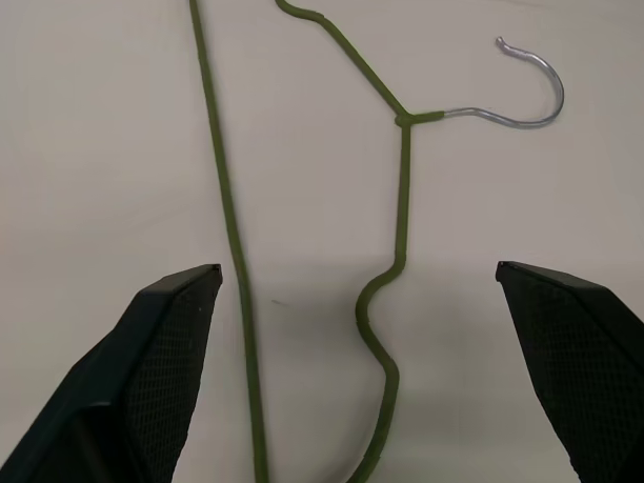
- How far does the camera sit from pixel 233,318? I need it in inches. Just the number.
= 5.4
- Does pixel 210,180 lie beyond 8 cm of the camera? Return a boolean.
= true
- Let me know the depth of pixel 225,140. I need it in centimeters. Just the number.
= 16.6
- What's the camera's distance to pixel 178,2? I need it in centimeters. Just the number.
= 19.6
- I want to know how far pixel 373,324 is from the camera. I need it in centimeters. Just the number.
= 13.8
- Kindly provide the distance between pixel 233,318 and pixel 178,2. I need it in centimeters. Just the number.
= 15.5
